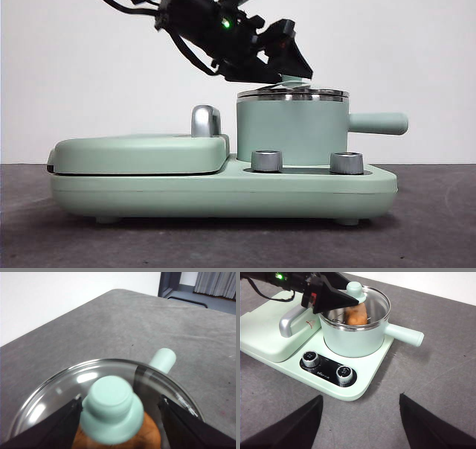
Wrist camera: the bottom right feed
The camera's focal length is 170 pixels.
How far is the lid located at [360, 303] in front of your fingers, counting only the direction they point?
Approx. 10.0 inches
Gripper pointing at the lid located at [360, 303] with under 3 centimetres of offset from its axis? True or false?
False
